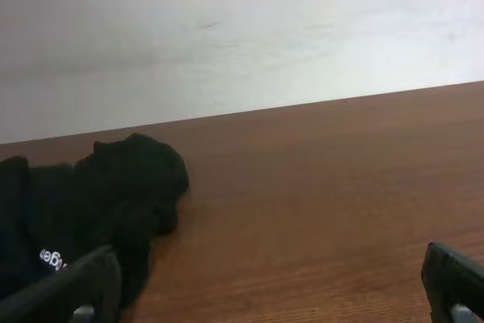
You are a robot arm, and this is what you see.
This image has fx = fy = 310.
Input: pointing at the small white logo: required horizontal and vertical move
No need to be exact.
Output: Left: 7 inches / down: 5 inches
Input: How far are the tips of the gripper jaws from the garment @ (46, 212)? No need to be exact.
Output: 11 inches
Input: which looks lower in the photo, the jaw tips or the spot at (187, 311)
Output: The spot at (187, 311)
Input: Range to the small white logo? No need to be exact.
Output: 10 inches
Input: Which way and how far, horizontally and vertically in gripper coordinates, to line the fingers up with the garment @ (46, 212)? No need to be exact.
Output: Left: 8 inches / down: 4 inches
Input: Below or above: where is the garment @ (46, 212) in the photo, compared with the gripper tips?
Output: Above
